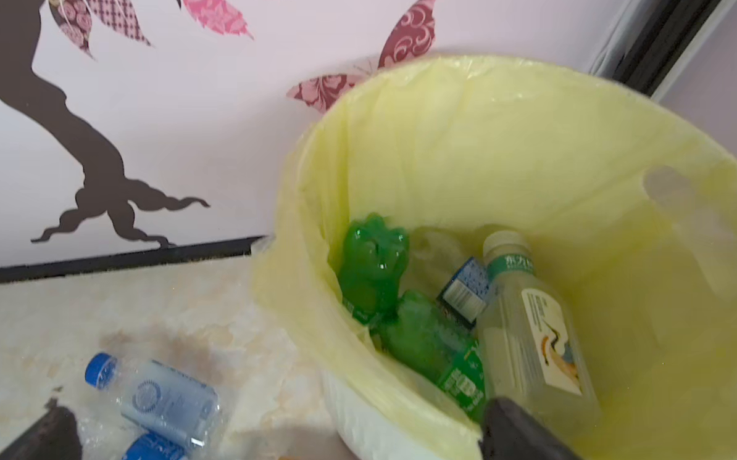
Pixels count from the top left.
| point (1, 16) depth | 12 in. |
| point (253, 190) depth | 21 in. |
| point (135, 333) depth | 19 in. |
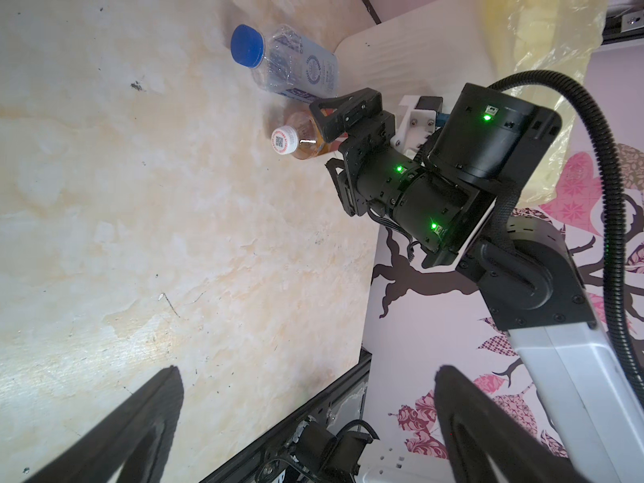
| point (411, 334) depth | 28 in. |
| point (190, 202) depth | 11 in. |
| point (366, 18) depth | 19 in. |
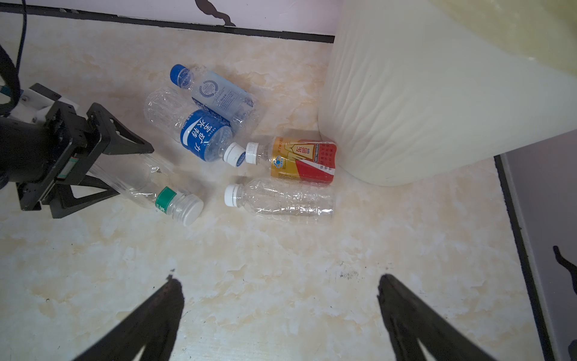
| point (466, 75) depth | 5 in. |
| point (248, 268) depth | 11 in. |
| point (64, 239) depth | 12 in. |
